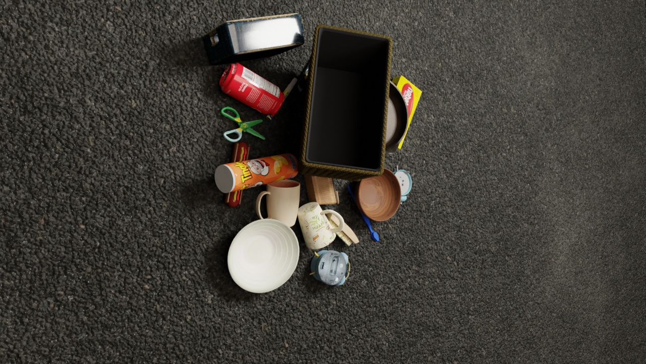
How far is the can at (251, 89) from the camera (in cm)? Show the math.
Edge pixels: (223, 72), (280, 106)
Real size across the line of sight ≈ 15.7 cm
Size in the image = sqrt((280 - 223)^2 + (106 - 72)^2) = 66 px
Focal length ≈ 460 px
Distance from the camera = focal length * real size / size in the image = 460 * 15.7 / 66 = 109.4 cm
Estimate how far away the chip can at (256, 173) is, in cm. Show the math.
Edge pixels: (214, 181), (297, 162)
Real size across the line of sight ≈ 19.6 cm
Size in the image = sqrt((297 - 214)^2 + (181 - 162)^2) = 85 px
Distance from the camera = focal length * real size / size in the image = 460 * 19.6 / 85 = 106.1 cm
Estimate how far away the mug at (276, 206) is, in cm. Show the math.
Edge pixels: (288, 179), (288, 227)
Real size across the line of sight ≈ 11.4 cm
Size in the image = 227 - 179 = 48 px
Distance from the camera = focal length * real size / size in the image = 460 * 11.4 / 48 = 109.2 cm
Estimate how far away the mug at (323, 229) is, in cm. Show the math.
Edge pixels: (315, 201), (315, 250)
Real size across the line of sight ≈ 12.0 cm
Size in the image = 250 - 201 = 49 px
Distance from the camera = focal length * real size / size in the image = 460 * 12.0 / 49 = 112.7 cm
